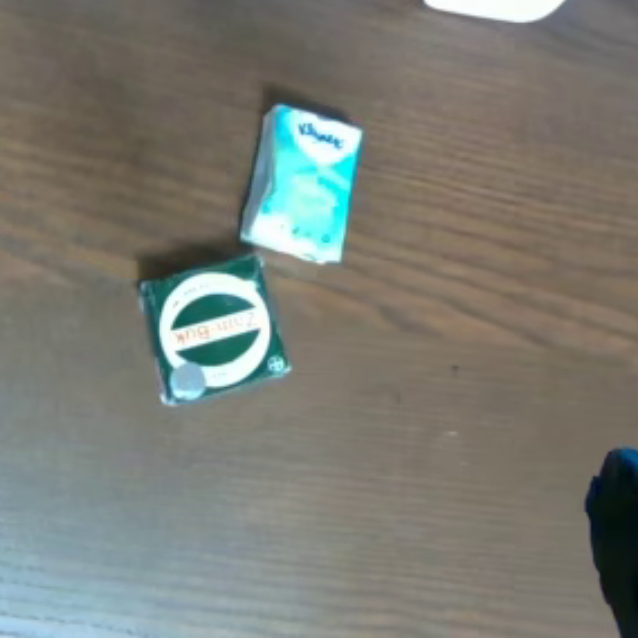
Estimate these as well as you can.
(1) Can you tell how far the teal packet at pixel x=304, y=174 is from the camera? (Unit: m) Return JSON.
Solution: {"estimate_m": 0.379}
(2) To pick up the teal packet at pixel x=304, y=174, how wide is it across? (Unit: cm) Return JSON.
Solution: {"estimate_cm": 5.2}
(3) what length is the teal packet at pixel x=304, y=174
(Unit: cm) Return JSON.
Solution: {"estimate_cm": 7.6}
